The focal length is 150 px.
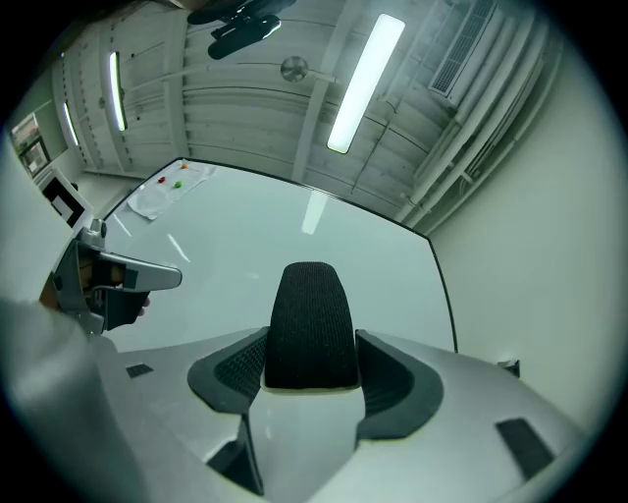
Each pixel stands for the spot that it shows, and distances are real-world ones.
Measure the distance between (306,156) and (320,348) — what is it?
153.2 cm

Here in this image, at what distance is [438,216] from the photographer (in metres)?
1.341

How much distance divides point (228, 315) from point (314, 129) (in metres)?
1.446

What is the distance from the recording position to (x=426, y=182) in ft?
3.494

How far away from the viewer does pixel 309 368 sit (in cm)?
8.1

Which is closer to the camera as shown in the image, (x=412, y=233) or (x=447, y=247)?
(x=412, y=233)

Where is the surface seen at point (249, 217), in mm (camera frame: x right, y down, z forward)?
(-170, -95, 365)

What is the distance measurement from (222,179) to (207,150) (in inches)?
70.95

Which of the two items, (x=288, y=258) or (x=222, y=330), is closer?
(x=222, y=330)

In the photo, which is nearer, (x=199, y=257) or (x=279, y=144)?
(x=199, y=257)

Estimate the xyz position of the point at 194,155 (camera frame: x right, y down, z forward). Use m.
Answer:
(-1.627, -1.336, 1.467)

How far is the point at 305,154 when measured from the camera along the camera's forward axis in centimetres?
124.6

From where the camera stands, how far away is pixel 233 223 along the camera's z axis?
0.340 meters

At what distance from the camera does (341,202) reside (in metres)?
0.518

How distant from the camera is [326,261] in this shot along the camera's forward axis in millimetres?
359

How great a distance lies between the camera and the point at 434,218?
1402mm

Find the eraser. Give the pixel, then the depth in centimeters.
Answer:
(311, 325), 9.9 centimeters

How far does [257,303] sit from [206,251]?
6.34 inches
